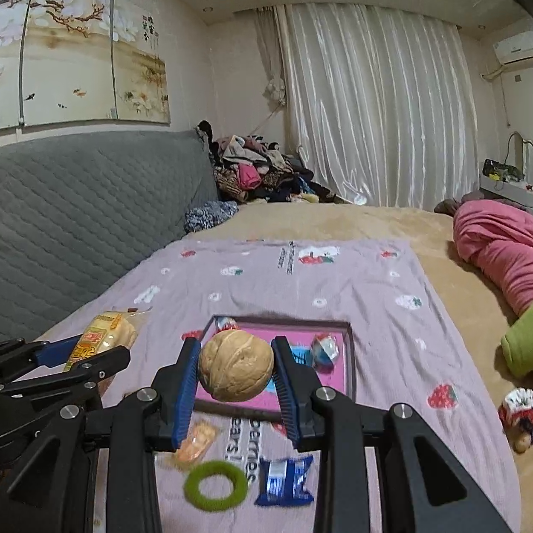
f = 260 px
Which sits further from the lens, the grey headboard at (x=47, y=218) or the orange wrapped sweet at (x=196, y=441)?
the grey headboard

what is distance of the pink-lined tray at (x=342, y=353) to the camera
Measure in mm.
about 464 mm

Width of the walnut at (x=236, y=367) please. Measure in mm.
about 30 mm

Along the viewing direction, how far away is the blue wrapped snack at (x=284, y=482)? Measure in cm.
about 24.5 cm

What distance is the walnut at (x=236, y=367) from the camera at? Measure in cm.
about 9.5 cm

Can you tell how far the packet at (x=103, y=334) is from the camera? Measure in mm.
about 183 mm

